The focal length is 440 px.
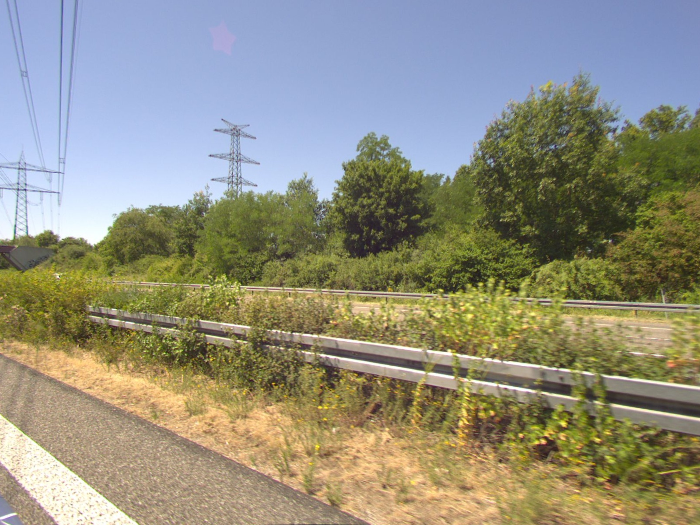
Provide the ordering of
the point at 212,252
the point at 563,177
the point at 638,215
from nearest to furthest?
the point at 638,215 < the point at 563,177 < the point at 212,252

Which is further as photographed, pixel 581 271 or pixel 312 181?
pixel 312 181

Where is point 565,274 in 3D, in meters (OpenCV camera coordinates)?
(11.19, 0.58, 23.63)

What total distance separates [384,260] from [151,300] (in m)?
24.7

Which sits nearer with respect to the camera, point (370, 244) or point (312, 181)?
point (370, 244)

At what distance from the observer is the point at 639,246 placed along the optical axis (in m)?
22.0

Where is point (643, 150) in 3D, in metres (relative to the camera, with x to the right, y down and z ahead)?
(19.58, -7.32, 30.75)

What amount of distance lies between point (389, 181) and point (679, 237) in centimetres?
1748

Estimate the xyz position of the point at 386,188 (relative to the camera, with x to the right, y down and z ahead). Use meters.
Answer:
(2.63, -5.30, 32.51)

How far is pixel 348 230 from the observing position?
34.2 m

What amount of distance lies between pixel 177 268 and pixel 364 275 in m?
25.2

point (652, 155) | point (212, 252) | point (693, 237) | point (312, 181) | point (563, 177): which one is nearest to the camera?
point (693, 237)

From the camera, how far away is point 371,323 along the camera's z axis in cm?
1441

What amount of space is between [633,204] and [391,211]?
47.3ft

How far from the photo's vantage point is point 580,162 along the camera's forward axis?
23390 mm

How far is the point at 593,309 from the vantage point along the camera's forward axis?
1949 cm

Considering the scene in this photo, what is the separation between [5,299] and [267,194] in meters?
35.7

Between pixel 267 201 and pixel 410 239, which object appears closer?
pixel 410 239

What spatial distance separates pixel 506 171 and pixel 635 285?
922 centimetres

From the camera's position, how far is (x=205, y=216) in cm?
4250

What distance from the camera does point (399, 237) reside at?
1331 inches

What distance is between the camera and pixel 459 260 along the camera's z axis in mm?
26976

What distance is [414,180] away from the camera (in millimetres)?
32987
